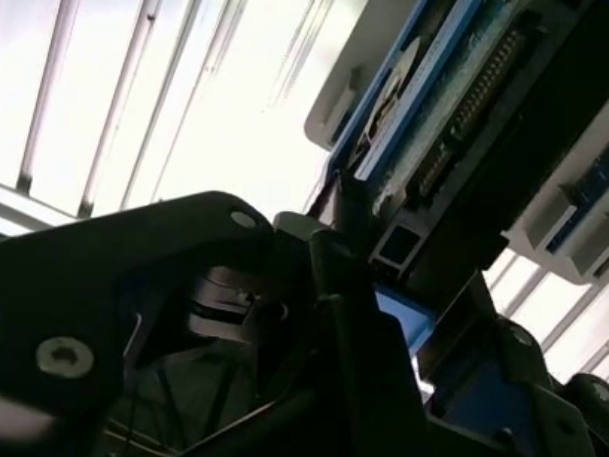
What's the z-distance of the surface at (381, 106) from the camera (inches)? Around 7.4 in.
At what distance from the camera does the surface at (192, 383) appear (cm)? 146.6 cm or so.
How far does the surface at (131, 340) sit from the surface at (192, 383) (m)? They're about 1.444 m apart.
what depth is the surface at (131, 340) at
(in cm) Somewhere near 9.2 cm.
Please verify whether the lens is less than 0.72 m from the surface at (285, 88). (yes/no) Yes
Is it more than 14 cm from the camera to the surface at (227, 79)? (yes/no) Yes
